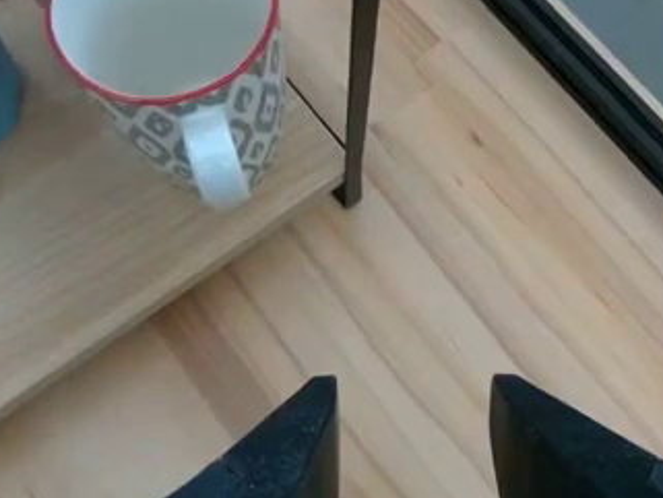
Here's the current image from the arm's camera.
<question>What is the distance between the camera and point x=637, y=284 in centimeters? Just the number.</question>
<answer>36.6</answer>
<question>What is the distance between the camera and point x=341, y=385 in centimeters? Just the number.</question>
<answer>35.2</answer>
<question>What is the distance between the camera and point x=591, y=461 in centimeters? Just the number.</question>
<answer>7.2</answer>
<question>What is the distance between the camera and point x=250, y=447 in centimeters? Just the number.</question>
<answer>7.7</answer>
